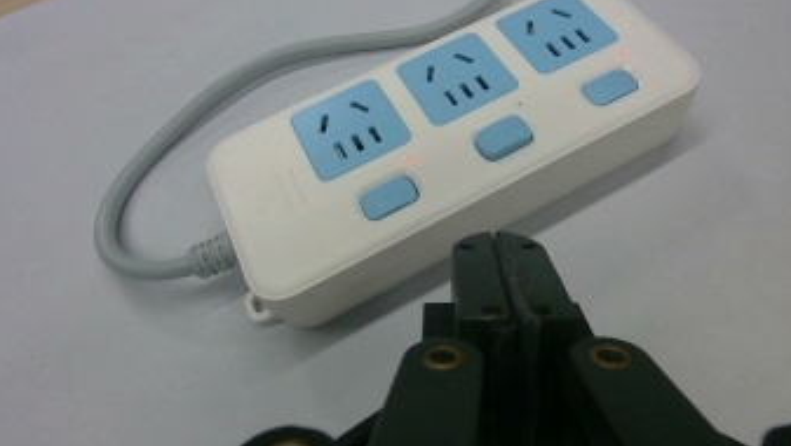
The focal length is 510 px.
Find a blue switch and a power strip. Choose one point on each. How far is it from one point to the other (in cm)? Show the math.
Blue switch: pixel (393, 196), depth ≈ 16.1 cm
Power strip: pixel (430, 151), depth ≈ 16.8 cm
Offset in the image plane ≈ 1.9 cm
Depth offset = 16.8 − 16.1 = 0.7 cm
Total distance = √(offset in the image plane² + depth offset²) = √(1.9² + 0.7²) = 2.0 cm
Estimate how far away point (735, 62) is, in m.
0.216
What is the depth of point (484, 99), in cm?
17.6
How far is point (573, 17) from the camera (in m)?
0.191
